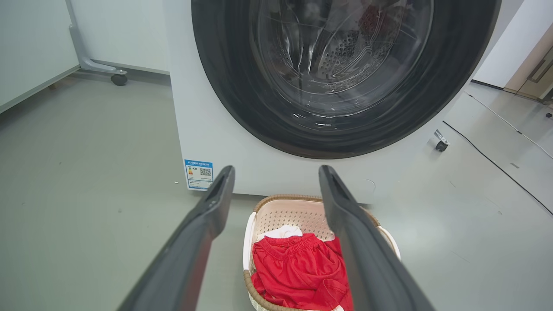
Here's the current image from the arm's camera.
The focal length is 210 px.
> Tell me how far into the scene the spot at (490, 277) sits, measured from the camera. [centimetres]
Roughly 65.7 centimetres.
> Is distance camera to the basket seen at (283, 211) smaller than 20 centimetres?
nope
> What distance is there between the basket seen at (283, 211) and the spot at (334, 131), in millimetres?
I get 226 millimetres.
